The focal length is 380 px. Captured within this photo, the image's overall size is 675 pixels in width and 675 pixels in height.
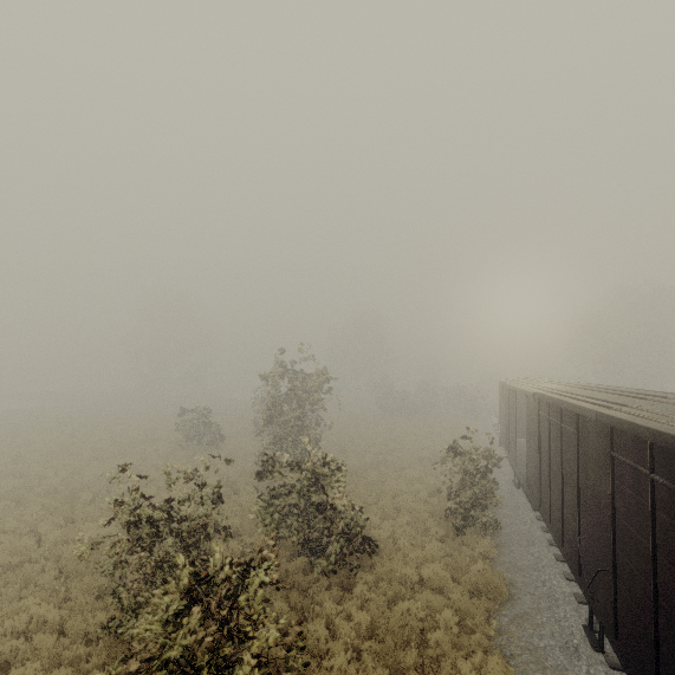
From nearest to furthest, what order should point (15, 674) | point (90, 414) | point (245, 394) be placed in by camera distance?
1. point (15, 674)
2. point (90, 414)
3. point (245, 394)

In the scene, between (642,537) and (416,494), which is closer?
(642,537)

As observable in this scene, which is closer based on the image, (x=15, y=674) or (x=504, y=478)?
(x=15, y=674)

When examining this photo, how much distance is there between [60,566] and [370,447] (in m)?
19.3

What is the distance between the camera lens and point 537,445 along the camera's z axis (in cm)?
1200

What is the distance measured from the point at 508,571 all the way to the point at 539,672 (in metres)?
3.73

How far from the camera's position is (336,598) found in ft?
31.9

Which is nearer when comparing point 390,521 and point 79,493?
point 390,521

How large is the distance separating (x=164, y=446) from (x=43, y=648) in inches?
699

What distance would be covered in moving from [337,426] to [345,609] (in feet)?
87.5

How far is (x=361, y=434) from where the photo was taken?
1212 inches

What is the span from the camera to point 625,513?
222 inches

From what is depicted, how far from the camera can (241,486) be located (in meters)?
17.3

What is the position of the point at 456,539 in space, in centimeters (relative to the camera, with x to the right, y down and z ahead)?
(393, 677, 1266)

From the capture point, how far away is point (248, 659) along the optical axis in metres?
4.99

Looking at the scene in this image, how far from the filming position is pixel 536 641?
26.2 ft

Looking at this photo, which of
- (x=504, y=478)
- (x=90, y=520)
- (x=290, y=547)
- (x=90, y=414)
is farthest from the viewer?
(x=90, y=414)

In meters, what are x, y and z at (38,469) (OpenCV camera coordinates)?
(-15.12, 6.75, 18.32)

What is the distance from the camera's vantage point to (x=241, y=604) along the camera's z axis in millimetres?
5439
